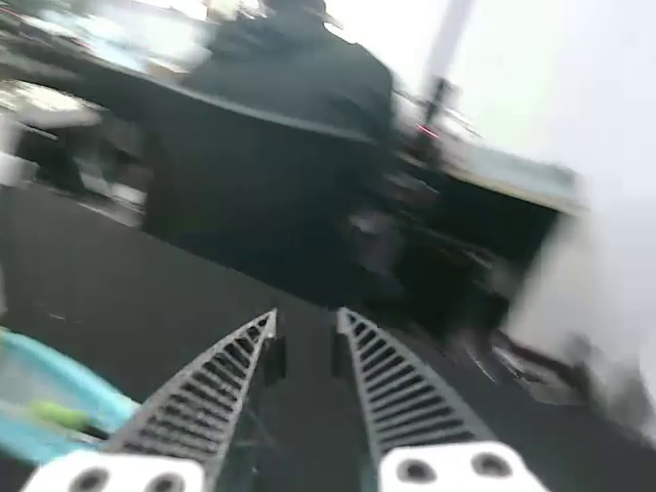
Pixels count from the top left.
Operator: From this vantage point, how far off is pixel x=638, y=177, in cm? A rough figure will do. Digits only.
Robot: 139
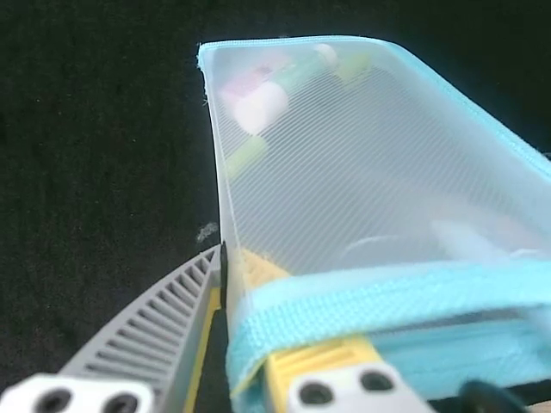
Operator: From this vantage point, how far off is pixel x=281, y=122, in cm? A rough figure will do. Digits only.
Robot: 21
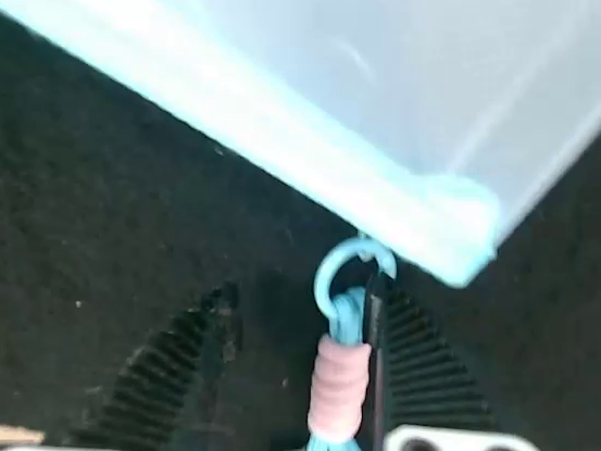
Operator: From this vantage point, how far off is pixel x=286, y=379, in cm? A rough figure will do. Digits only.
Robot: 15
